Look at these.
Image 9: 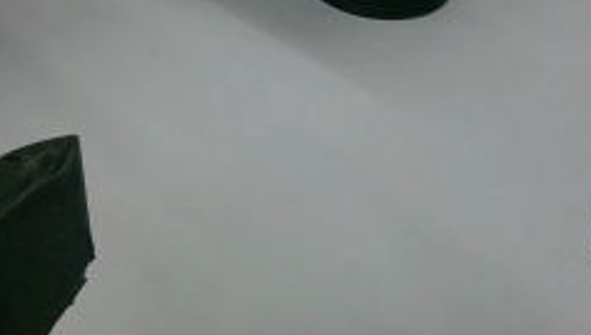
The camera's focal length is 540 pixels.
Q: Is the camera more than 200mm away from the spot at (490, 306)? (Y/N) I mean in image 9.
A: N
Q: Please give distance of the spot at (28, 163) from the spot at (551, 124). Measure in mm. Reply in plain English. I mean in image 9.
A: My estimate is 213mm.
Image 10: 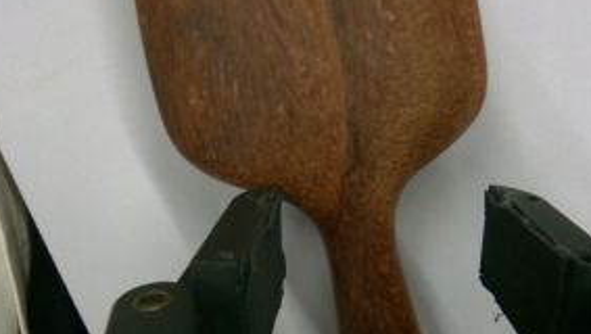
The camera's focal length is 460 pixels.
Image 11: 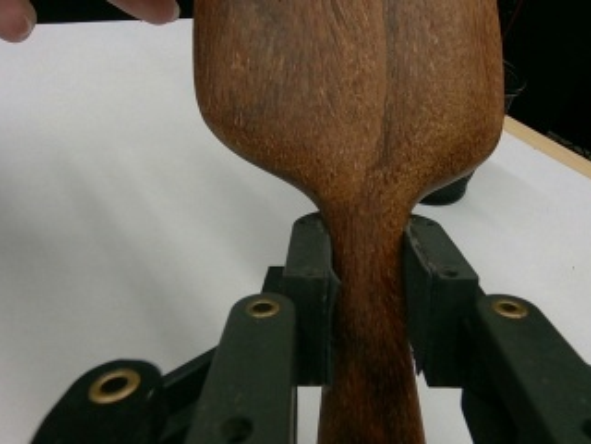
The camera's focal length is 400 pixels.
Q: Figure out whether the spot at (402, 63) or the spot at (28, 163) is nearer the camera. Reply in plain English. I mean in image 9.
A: The spot at (28, 163) is closer to the camera.
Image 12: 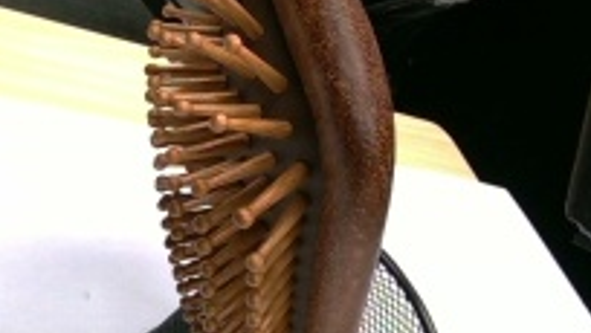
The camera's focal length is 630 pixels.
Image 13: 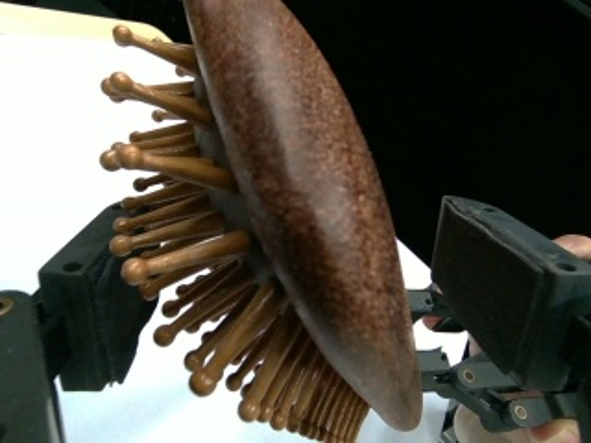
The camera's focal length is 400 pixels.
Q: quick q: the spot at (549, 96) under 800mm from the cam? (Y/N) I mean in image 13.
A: N
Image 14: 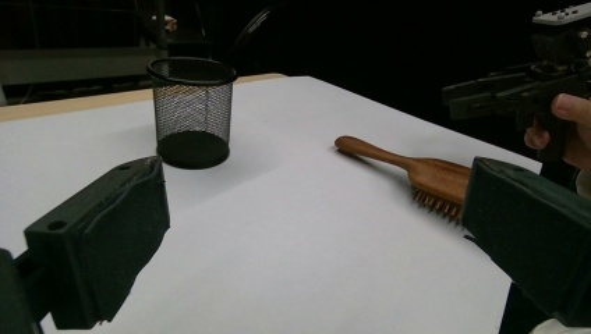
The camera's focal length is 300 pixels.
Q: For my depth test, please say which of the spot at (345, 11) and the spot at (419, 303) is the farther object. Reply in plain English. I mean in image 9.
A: My answer is the spot at (345, 11).
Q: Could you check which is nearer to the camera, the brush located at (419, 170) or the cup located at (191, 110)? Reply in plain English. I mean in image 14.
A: The cup, it seems.
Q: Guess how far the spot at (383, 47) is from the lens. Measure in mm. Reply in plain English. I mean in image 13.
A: Somewhere near 1081mm.
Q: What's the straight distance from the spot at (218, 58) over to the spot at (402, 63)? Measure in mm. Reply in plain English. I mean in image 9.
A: 86mm or so.
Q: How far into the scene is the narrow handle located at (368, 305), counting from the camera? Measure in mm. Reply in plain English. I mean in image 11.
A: Close to 83mm.
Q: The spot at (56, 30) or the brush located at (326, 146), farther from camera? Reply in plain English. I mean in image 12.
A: The spot at (56, 30), it's more distant.
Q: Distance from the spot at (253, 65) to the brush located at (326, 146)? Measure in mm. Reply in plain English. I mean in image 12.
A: About 19mm.
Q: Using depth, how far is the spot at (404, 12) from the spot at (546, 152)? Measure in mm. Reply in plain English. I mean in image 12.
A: approx 668mm
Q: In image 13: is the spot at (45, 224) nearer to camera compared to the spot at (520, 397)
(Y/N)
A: N
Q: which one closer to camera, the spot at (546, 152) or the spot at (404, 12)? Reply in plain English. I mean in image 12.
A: The spot at (404, 12) sits closer.
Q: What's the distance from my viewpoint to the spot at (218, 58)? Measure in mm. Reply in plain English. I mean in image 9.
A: I'd estimate 248mm.
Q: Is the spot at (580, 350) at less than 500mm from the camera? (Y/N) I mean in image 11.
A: Y
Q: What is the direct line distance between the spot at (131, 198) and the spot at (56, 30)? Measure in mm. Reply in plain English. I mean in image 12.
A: Around 145mm.
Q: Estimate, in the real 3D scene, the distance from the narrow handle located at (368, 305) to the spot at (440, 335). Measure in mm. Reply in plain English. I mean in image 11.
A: About 17mm.
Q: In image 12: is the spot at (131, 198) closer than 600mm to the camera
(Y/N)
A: Y
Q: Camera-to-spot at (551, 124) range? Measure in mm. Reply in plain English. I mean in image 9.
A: Approximately 228mm.
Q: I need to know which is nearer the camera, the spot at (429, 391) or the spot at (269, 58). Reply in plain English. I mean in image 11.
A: The spot at (269, 58) sits closer.
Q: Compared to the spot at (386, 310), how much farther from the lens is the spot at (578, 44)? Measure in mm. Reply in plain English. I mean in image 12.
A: Around 995mm deeper.
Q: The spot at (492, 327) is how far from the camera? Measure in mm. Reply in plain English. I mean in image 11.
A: Roughly 61mm from the viewpoint.
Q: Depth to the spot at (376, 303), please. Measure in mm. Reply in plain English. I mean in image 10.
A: 84mm or so.
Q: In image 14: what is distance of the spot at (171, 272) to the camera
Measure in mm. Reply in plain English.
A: 217mm from the camera.
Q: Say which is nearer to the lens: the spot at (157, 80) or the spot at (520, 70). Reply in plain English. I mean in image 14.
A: Pretty sure it's the spot at (157, 80).
